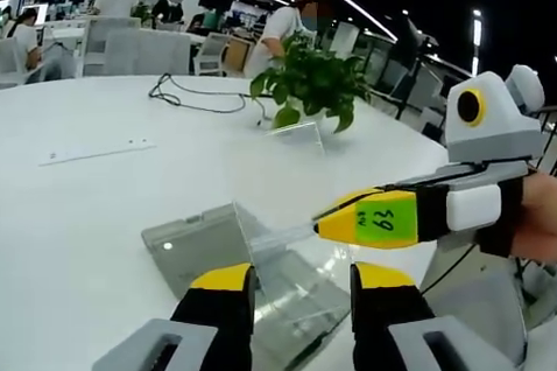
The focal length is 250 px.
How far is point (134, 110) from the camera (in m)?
0.583
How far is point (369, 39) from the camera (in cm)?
475.0
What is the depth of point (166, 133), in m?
0.537
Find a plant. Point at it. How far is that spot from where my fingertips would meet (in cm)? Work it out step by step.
Where the fingertips would meet: pixel (306, 272), depth: about 11.6 cm
Plant: pixel (326, 82), depth: about 62.2 cm
Forward = object depth - fingertip depth = 62.2 - 11.6 = 50.6 cm
Right of the fingertips: about 6.7 cm
Down from the fingertips: about -25.5 cm
Distance = sqrt(forward^2 + right^2 + down^2) = sqrt(50.6^2 + 6.7^2 + (-25.5)^2) = 57.1 cm
